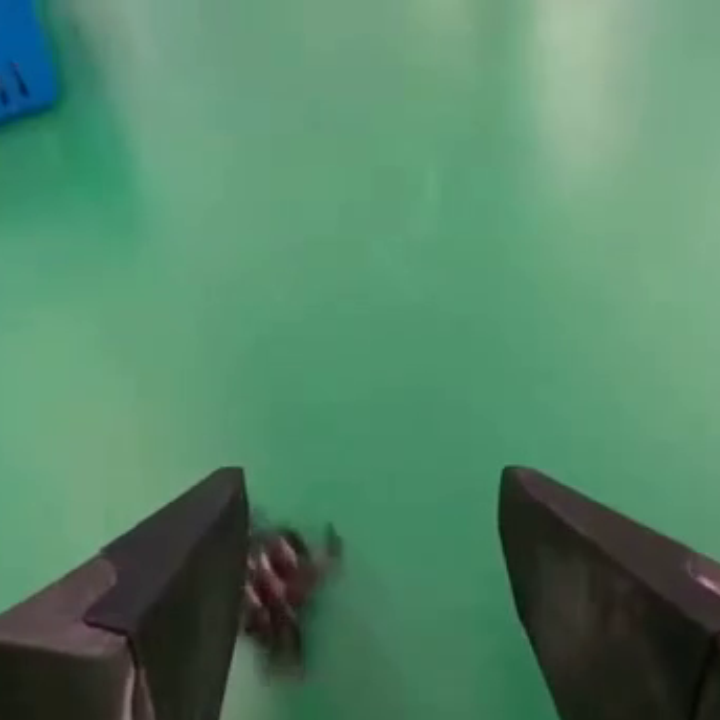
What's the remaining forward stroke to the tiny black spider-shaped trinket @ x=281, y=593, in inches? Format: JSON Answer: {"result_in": 0.5}
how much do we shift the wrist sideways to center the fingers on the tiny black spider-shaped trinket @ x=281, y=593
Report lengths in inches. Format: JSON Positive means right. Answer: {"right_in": -0.6}
